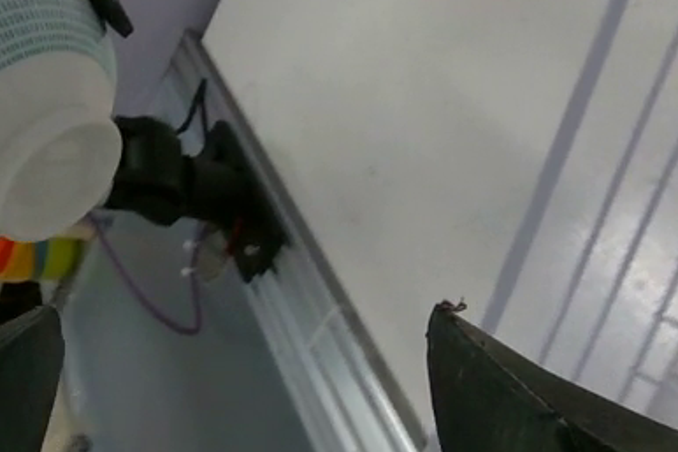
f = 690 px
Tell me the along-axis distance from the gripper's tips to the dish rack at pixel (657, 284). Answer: 0.127 metres
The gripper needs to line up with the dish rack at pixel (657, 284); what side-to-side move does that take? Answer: right 0.204 metres
